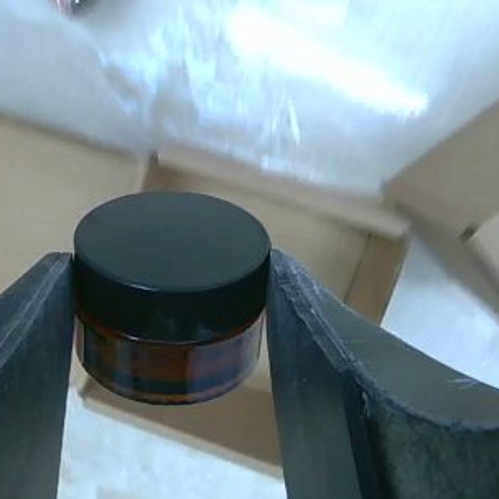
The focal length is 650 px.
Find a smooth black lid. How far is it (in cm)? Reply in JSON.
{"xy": [170, 264], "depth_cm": 13.4}
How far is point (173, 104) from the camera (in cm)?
30.7
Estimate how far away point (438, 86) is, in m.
0.297
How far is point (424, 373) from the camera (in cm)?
8.1
